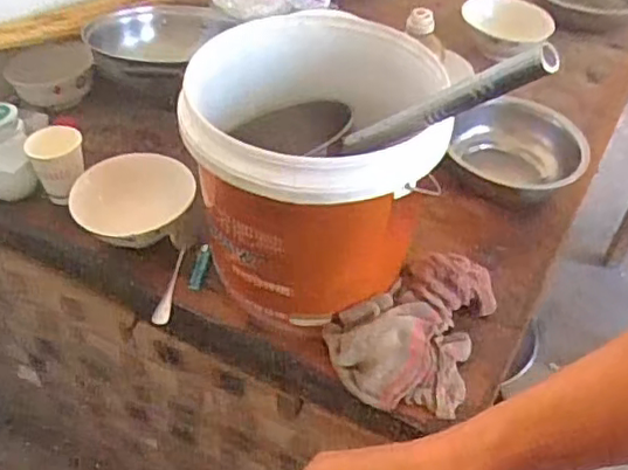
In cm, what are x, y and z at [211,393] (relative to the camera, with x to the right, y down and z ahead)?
(-13.4, 20.7, 92.4)

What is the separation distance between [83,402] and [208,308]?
0.448 m

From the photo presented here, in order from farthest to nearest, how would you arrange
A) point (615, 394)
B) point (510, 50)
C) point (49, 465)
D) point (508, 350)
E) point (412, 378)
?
point (49, 465) > point (510, 50) > point (508, 350) > point (412, 378) > point (615, 394)

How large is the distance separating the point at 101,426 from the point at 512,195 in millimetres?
756

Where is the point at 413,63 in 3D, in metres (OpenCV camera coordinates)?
(0.111, -0.191, 0.811)

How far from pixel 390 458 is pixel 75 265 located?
68.8 cm

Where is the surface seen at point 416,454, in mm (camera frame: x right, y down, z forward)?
(54, 115, 375)

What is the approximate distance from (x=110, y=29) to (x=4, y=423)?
77.0 cm

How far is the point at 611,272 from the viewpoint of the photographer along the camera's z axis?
1688 mm

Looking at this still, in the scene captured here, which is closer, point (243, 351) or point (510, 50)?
point (243, 351)

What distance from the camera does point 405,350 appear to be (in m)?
0.760

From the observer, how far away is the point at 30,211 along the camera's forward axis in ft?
3.218

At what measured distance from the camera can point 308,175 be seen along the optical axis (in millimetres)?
606

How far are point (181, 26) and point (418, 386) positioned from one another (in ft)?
2.773

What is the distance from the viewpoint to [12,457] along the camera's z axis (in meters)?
1.398

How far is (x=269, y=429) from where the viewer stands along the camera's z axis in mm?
895

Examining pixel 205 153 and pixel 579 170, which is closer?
pixel 205 153

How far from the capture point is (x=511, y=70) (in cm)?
54.6

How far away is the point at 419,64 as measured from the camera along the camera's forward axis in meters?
0.808

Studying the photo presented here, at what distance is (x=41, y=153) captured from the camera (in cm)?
93.2

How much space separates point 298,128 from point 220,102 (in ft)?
0.344

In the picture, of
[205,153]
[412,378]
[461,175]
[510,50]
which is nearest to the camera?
[205,153]

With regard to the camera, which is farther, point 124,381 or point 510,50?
point 510,50
